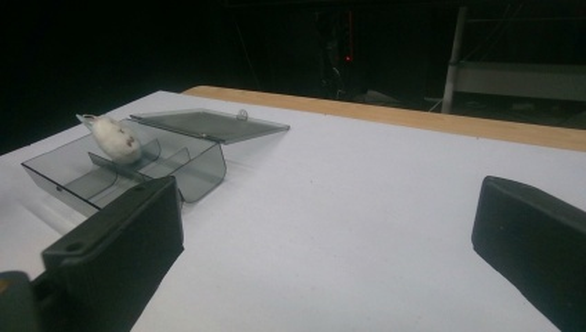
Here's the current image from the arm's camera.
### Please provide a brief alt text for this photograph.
Robot gripper facing a tabletop scene

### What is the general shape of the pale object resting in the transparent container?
The pale object has a rounded, elongated shape.

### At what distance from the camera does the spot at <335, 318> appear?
That's 7.5 inches.

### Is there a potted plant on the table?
No, there is not.

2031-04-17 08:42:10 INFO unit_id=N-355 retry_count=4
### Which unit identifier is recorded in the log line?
N-355

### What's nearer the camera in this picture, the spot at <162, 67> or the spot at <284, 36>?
It looks like the spot at <162, 67> is nearer.

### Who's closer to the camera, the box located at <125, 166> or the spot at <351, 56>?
The box located at <125, 166> is closer to the camera.

